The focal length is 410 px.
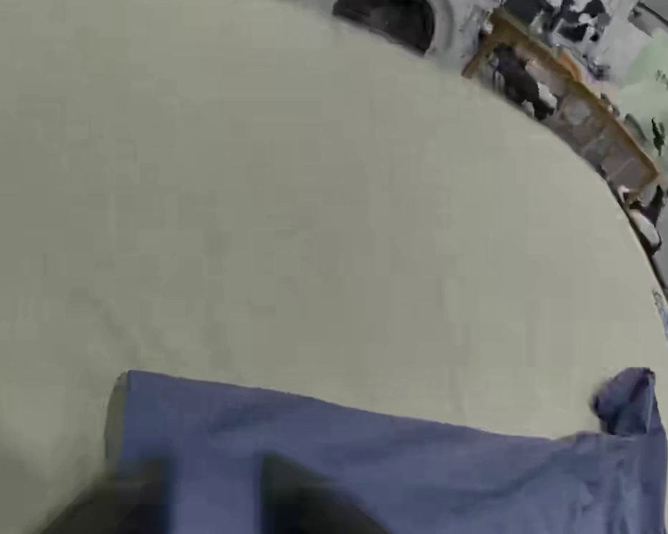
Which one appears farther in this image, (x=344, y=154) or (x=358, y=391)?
(x=344, y=154)

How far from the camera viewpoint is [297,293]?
234mm

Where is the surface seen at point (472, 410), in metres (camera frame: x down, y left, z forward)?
(0.094, -0.099, 0.264)

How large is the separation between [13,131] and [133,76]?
11.9 centimetres

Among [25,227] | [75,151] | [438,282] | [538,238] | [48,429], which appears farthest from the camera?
[538,238]

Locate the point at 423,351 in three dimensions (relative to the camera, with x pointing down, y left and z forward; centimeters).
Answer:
(5.4, -6.1, 26.6)

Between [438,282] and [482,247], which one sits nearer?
[438,282]

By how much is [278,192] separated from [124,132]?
11.2cm

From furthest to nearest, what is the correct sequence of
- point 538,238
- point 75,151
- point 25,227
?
point 538,238 > point 75,151 > point 25,227

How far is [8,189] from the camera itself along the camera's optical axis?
16.4cm

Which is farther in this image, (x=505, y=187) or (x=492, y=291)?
(x=505, y=187)

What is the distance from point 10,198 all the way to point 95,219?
50 millimetres

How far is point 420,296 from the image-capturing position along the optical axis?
0.293m

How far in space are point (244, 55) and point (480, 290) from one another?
1.055 ft

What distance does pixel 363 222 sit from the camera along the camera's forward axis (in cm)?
30.6

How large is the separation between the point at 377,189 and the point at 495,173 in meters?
0.273

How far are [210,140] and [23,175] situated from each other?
0.133 m

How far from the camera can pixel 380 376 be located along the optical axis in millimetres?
234

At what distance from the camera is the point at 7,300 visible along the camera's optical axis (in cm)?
13.7

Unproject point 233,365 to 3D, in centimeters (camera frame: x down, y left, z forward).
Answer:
(4.8, 4.7, 18.7)

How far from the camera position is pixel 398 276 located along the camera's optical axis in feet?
0.959

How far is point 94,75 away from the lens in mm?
252

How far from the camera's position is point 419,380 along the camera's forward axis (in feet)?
0.821
